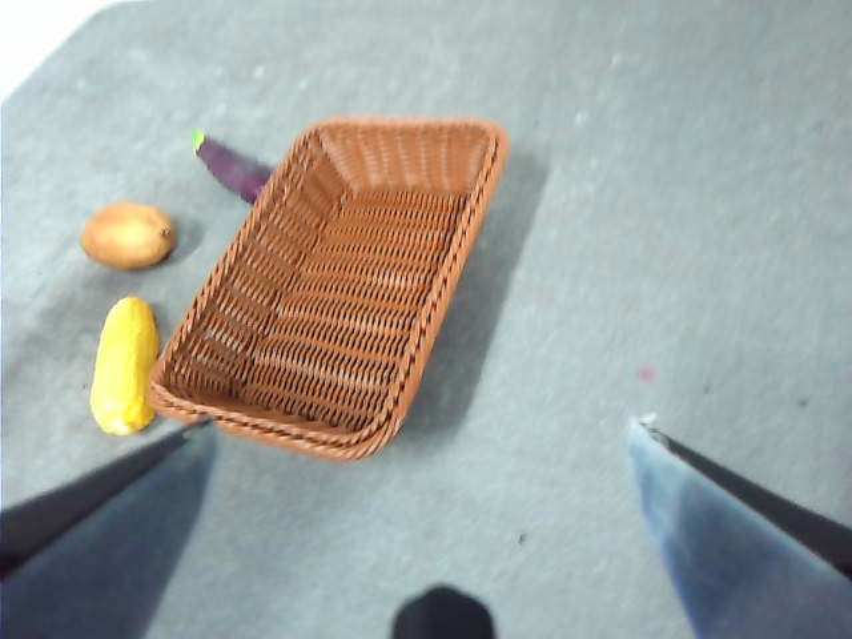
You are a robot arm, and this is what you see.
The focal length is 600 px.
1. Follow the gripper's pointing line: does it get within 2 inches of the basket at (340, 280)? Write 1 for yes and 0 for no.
0
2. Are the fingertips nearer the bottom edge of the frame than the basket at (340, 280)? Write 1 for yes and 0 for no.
1.
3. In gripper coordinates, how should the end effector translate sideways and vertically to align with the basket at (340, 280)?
The gripper should go 7.8 centimeters left and 7.6 centimeters down.
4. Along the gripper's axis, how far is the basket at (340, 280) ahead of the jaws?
35.2 centimeters in the pointing direction.
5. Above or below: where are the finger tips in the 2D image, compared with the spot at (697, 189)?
The finger tips appear below the spot at (697, 189) in the 2D image.
